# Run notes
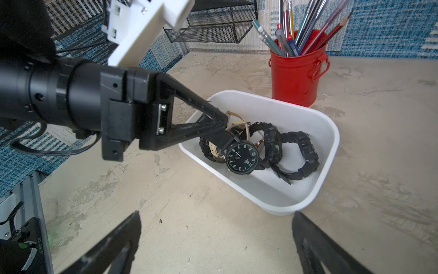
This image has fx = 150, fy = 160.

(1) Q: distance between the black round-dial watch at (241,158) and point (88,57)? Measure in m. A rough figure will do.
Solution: About 0.65 meters.
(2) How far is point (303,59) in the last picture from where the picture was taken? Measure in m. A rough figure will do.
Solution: About 0.26 meters.
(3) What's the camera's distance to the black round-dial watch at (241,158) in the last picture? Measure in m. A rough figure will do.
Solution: About 0.20 meters.
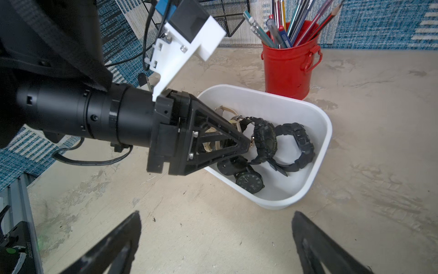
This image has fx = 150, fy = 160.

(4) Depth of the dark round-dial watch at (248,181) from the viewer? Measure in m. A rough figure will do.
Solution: About 0.23 meters.
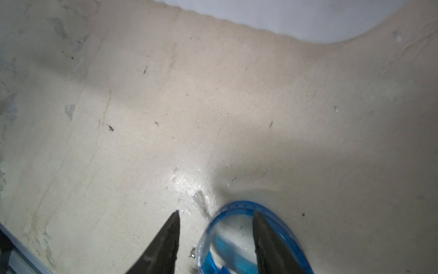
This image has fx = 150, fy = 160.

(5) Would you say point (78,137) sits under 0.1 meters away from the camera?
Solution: No.
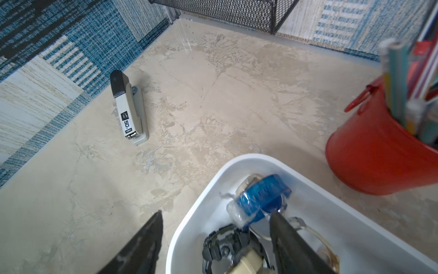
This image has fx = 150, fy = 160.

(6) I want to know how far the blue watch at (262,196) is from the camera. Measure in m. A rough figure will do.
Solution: About 0.15 meters.
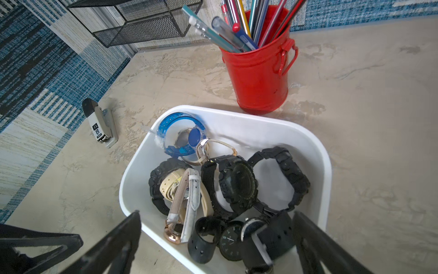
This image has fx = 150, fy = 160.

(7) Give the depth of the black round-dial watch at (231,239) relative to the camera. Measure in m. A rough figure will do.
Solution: About 0.17 meters.
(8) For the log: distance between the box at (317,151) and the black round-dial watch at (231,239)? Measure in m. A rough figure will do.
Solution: About 0.13 meters.
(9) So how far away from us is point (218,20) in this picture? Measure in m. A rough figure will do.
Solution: About 0.14 meters.
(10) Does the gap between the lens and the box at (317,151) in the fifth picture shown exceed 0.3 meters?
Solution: No.
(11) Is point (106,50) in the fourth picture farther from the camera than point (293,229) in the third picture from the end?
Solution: Yes.
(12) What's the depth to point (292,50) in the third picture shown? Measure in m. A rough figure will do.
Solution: About 0.11 meters.
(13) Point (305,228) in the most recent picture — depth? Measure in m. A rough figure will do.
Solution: About 0.08 meters.
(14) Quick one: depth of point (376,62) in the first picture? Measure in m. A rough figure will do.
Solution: About 0.35 meters.
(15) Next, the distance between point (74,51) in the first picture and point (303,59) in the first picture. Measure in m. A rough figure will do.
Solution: About 0.67 meters.
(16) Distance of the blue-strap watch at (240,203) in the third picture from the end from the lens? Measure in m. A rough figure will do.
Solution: About 0.12 meters.
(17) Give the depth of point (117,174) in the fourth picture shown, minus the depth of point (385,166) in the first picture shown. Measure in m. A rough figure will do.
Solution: 0.06 meters.
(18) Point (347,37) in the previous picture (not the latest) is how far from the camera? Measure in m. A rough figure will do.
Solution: About 0.30 meters.
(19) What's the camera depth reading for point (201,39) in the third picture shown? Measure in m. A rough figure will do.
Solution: About 0.13 meters.
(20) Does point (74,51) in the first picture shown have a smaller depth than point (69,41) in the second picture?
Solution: No.
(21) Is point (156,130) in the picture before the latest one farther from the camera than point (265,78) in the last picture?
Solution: Yes.
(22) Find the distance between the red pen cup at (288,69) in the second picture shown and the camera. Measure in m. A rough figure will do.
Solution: About 0.28 meters.
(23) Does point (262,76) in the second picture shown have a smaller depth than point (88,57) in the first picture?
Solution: Yes.
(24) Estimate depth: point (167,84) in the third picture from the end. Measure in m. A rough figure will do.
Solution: About 0.14 meters.
